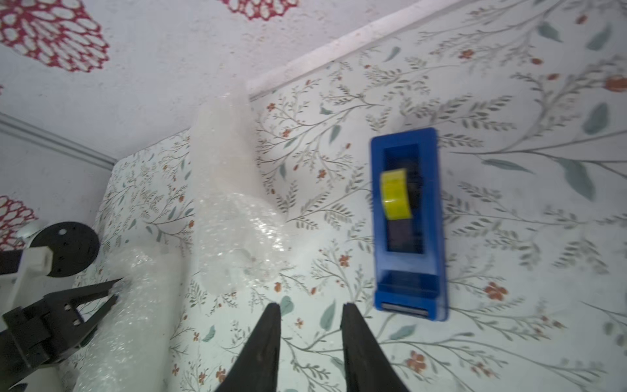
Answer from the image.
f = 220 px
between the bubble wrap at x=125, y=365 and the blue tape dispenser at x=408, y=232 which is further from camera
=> It's the bubble wrap.
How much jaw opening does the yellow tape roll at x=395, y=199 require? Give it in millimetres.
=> roughly 20 mm
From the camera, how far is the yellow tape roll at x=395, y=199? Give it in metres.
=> I'd say 0.175 m.
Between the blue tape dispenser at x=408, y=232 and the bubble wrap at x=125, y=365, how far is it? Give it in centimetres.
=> About 37.3 cm, straight-line.
